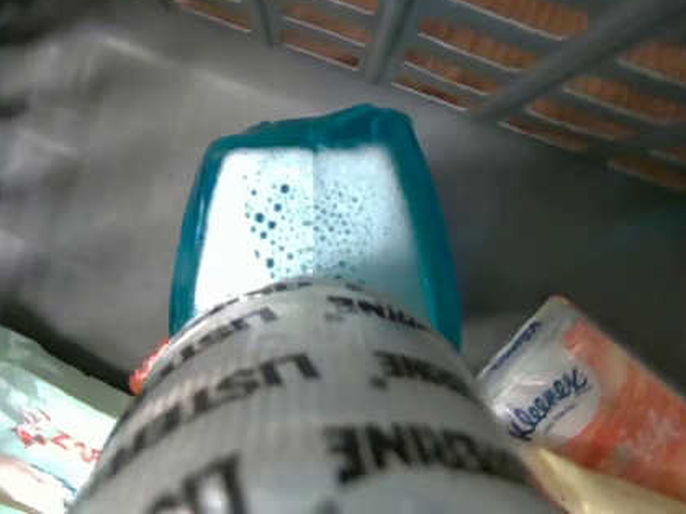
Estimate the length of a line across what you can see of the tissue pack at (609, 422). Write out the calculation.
Real size: about 3.8 cm
Endpoints: (576, 464), (653, 370)
Size in pixels = sqrt((653 - 576)^2 + (464 - 370)^2) = 122 px
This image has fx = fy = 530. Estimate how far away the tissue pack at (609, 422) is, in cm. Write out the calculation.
Distance = focal length * real size / size in pixels = 530 * 3.8 / 122 = 16.5 cm
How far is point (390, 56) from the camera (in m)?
0.14
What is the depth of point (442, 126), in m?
0.18
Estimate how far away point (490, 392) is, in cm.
17.7
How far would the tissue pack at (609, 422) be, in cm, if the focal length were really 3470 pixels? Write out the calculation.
Distance = focal length * real size / size in pixels = 3470 * 3.8 / 122 = 108.1 cm
